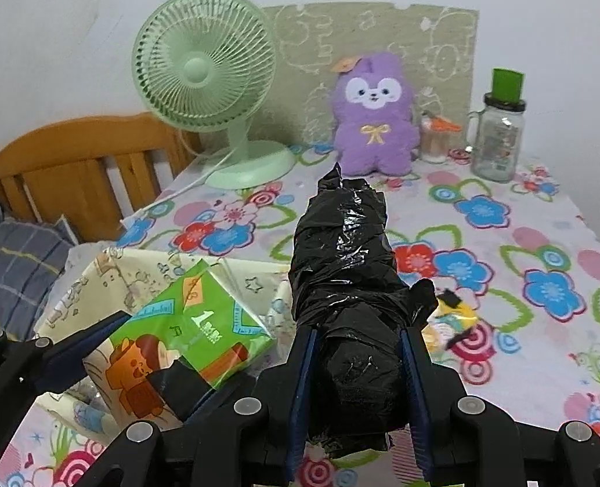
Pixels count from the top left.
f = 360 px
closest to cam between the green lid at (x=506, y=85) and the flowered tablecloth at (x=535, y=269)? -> The flowered tablecloth.
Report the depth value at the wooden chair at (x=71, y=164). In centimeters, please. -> Roughly 79.9 centimeters.
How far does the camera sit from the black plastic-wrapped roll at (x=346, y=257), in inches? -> Roughly 5.0 inches.
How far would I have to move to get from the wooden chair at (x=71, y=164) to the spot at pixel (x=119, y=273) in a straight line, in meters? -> Roughly 0.697 meters.
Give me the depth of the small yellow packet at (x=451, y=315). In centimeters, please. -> Roughly 29.0 centimeters.
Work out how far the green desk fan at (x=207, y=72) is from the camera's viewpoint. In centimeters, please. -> Roughly 42.5 centimeters.
